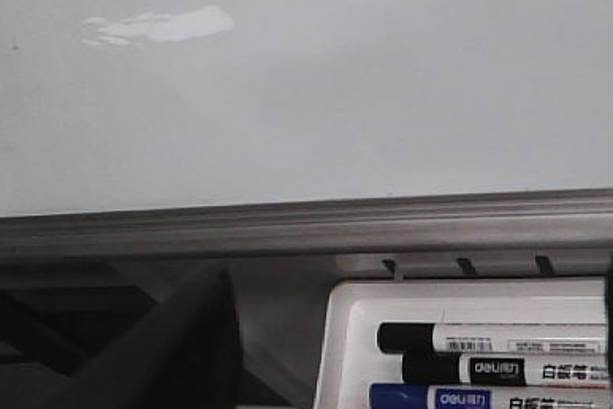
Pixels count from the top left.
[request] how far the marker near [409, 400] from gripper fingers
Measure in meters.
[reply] 0.304
